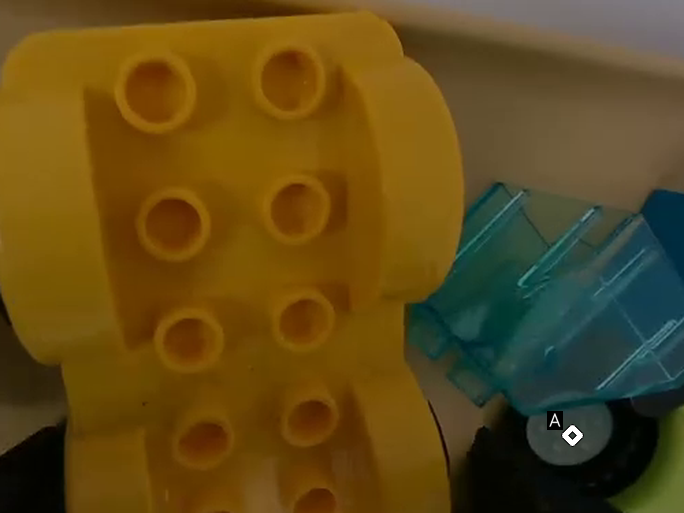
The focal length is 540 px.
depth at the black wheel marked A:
4.0 inches
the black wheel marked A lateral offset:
2.3 inches right
